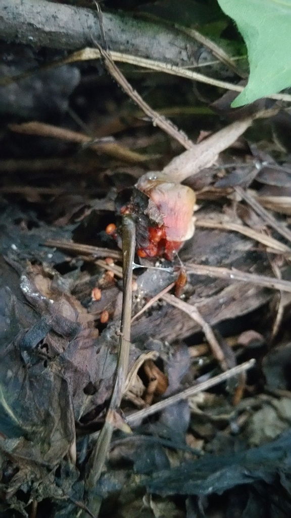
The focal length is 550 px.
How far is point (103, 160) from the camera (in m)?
0.174
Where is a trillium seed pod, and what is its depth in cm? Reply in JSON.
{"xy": [168, 212], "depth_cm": 15.0}
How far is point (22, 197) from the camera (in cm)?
17.2
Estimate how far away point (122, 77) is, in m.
0.161
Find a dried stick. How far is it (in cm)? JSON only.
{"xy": [120, 362], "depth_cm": 14.4}
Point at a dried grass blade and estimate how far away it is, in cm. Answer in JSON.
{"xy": [79, 139], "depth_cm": 17.8}
